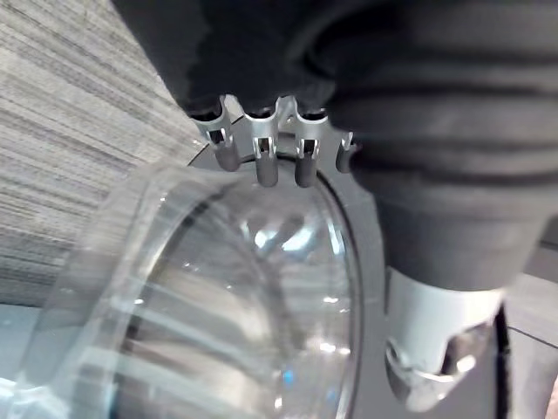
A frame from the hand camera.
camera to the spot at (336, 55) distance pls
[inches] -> 2.2 inches
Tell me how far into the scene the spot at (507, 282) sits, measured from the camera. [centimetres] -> 6.6 centimetres
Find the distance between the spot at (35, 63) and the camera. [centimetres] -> 42.5 centimetres
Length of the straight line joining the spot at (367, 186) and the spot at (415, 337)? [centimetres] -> 4.8 centimetres
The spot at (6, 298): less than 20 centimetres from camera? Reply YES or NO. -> NO
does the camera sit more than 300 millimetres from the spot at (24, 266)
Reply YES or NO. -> YES
